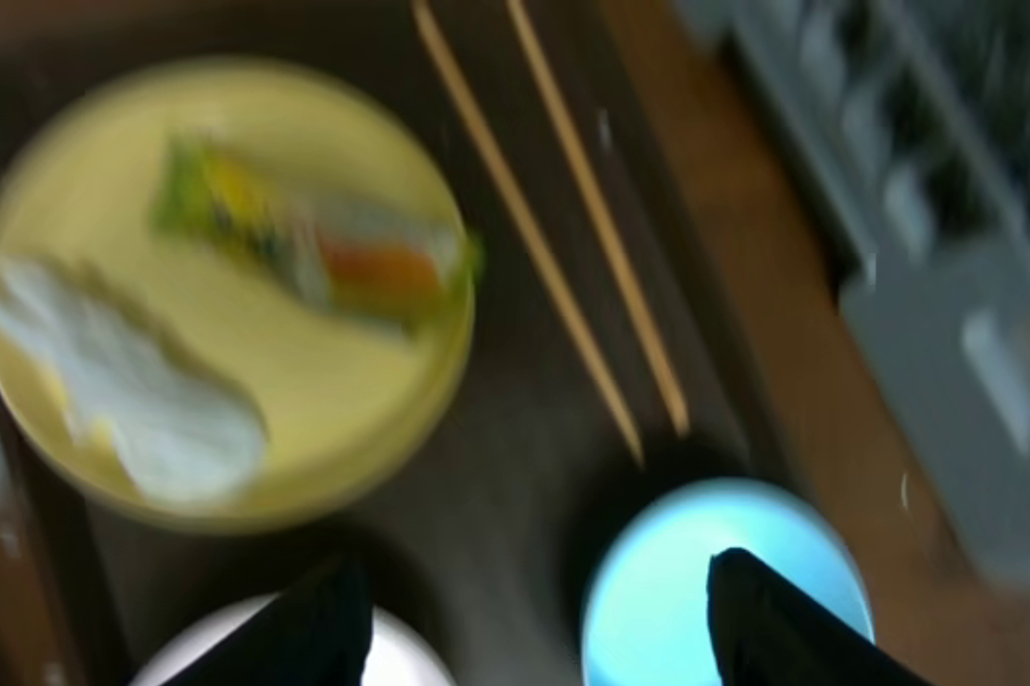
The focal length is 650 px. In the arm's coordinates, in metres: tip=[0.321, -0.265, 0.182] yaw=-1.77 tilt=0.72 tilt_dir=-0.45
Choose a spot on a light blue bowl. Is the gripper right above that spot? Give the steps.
Light blue bowl: pixel (649, 665)
Going straight down, the gripper lands at: (435, 535)
Gap right in the picture ≈ 0.091 m
Gap up in the picture ≈ -0.054 m
Picture right, in the arm's axes = (cos(yaw), sin(yaw)) = (cos(-1.77), sin(-1.77)) = (-0.198, -0.980)
Picture up, in the arm's axes = (-sin(yaw), cos(yaw)) = (0.980, -0.198)
Move = gap right × picture right + gap up × picture up = 0.091 × (-0.198, -0.980) + (-0.054) × (0.980, -0.198) = (-0.071, -0.078) m
Goal = tip + move = (0.321, -0.265) + (-0.071, -0.078) = (0.250, -0.343) m
Distance to move = √((-0.071)² + (-0.078)²) = 0.105 m
Lined up (within 0.02 m)? 0.105 ≥ 0.02, so no
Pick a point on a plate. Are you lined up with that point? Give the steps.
Plate: pixel (350, 386)
Going straight down, the gripper lands at: (435, 535)
Gap right in the picture ≈ -0.039 m
Gap up in the picture ≈ 0.062 m
Picture right, in the arm's axes = (cos(yaw), sin(yaw)) = (cos(-1.77), sin(-1.77)) = (-0.198, -0.980)
Picture up, in the arm's axes = (-sin(yaw), cos(yaw)) = (0.980, -0.198)
Move = gap right × picture right + gap up × picture up = -0.039 × (-0.198, -0.980) + 0.062 × (0.980, -0.198) = (0.068, 0.026) m
Goal = tip + move = (0.321, -0.265) + (0.068, 0.026) = (0.389, -0.239) m
Distance to move = √(0.068² + 0.026²) = 0.073 m
Lined up (within 0.02 m)? 0.073 ≥ 0.02, so no
